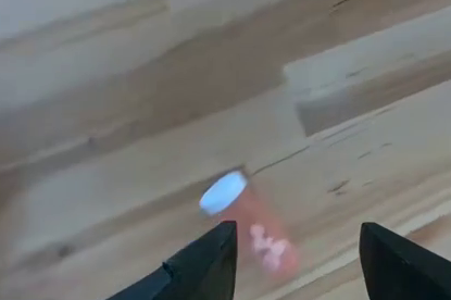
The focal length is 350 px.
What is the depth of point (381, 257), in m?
0.090
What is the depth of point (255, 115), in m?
0.207
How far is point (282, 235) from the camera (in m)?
0.224
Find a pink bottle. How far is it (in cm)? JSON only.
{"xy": [230, 202], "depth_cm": 21.2}
